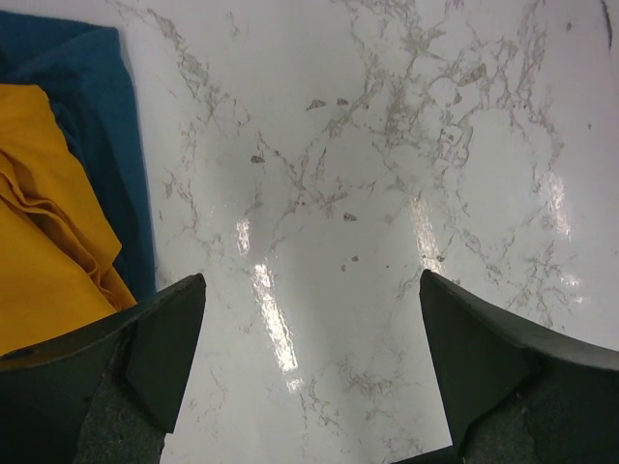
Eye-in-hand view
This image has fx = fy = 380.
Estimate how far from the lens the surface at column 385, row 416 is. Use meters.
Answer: About 0.320 m.
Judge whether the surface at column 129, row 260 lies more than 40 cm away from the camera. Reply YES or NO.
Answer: NO
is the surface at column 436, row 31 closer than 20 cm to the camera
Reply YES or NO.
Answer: NO
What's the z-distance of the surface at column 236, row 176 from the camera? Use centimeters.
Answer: Looks like 29.4 cm.
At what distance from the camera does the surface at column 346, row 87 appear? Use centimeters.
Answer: About 29.2 cm.
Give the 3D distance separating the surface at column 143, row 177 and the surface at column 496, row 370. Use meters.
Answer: They're about 0.276 m apart.
